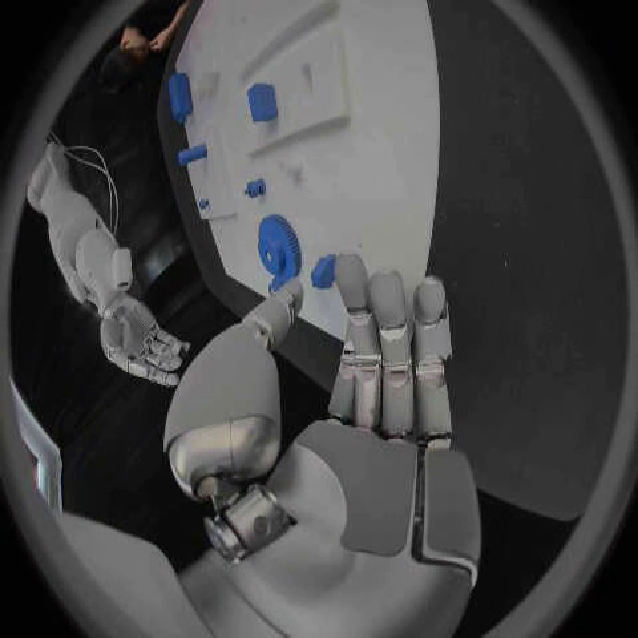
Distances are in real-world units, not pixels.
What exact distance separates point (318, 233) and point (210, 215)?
0.232 m

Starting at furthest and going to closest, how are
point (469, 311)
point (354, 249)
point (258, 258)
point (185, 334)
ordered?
point (185, 334) > point (258, 258) > point (354, 249) > point (469, 311)

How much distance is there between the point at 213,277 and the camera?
50.3 cm

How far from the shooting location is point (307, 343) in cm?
28.0

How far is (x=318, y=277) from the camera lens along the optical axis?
139 mm

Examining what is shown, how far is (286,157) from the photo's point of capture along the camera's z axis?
0.419 feet

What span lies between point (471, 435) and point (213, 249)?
54.2 centimetres

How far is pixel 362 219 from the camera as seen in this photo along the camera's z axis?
11.8 centimetres

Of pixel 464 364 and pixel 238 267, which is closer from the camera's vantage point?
pixel 464 364

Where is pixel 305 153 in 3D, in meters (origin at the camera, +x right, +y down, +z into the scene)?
(-0.014, -0.101, 0.116)

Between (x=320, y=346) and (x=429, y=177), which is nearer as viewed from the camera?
(x=429, y=177)

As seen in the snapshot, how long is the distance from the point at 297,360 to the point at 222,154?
294 millimetres

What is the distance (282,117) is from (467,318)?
0.584 ft

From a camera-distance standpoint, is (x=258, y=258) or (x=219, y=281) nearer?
(x=258, y=258)

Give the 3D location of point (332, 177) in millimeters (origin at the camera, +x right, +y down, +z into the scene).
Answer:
(7, -80, 114)

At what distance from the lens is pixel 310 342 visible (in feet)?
0.890

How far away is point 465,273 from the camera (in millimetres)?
91

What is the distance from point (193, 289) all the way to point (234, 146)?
1297mm

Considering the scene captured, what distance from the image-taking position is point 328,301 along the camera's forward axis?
0.184m

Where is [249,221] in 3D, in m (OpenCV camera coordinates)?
(-0.095, -0.100, 0.209)

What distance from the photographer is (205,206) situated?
231 mm

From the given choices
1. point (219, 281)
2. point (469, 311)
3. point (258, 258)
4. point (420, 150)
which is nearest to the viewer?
point (420, 150)

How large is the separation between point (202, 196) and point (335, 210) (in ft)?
0.868
